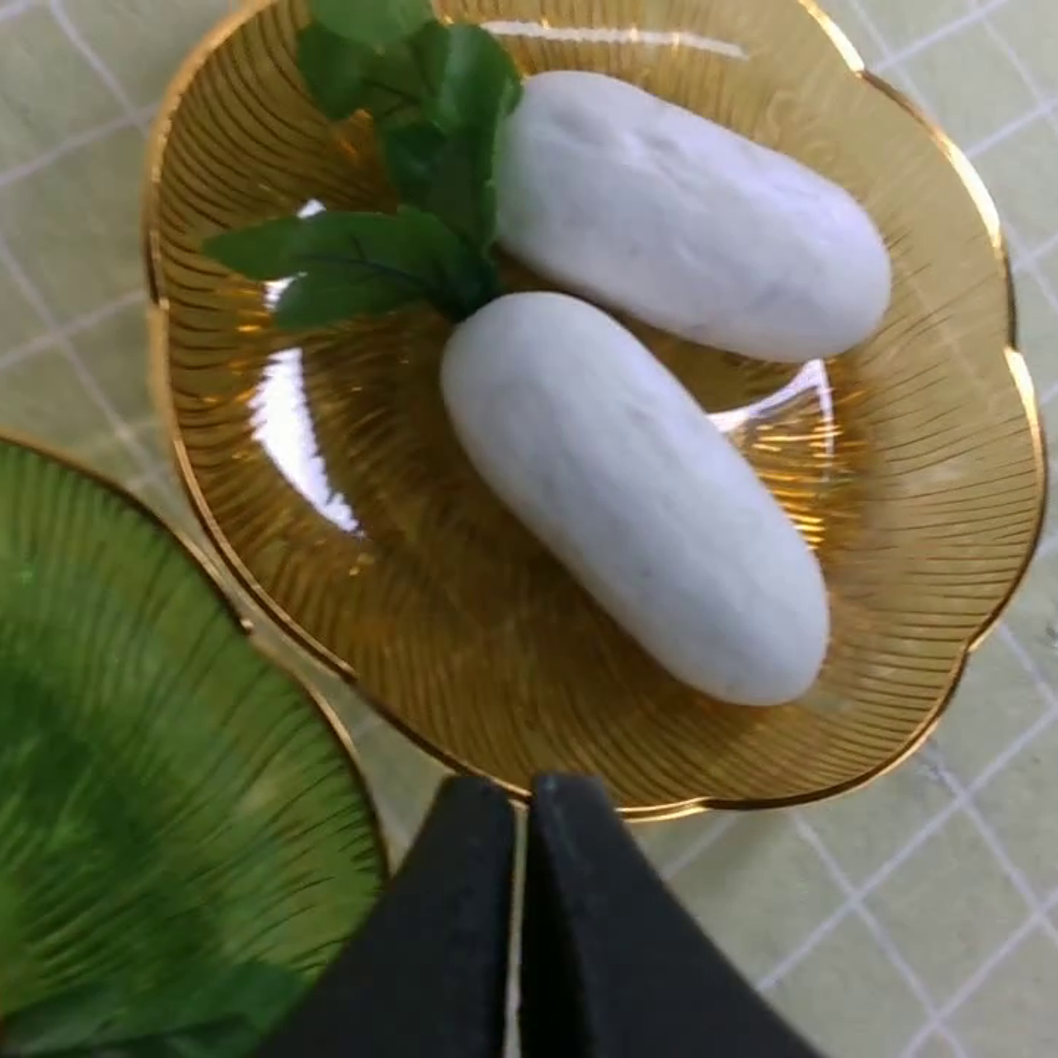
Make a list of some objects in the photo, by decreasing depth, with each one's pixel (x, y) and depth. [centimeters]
1. amber glass bowl: [325, 470]; 33.6 cm
2. white radish: [647, 207]; 33.2 cm
3. white radish: [565, 415]; 31.2 cm

